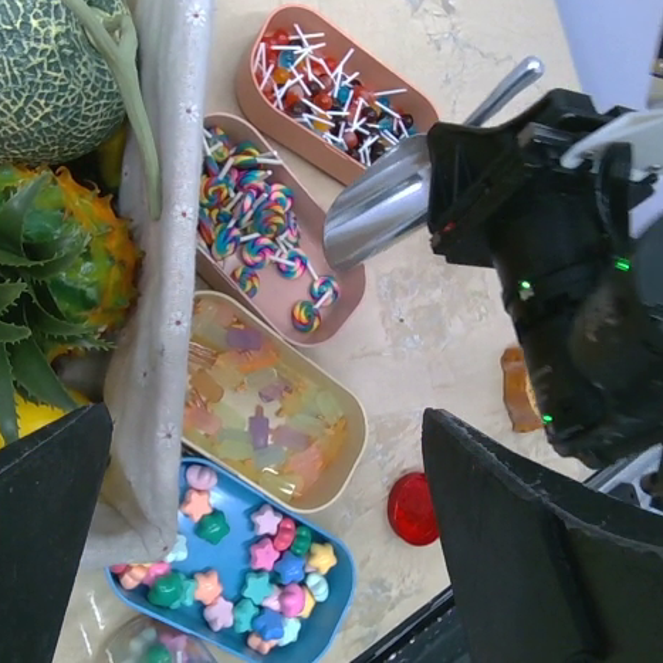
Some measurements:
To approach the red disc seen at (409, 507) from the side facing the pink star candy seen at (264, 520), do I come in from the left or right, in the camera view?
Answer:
left
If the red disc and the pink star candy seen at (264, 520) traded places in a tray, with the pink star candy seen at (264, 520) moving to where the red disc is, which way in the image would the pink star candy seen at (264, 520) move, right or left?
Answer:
right
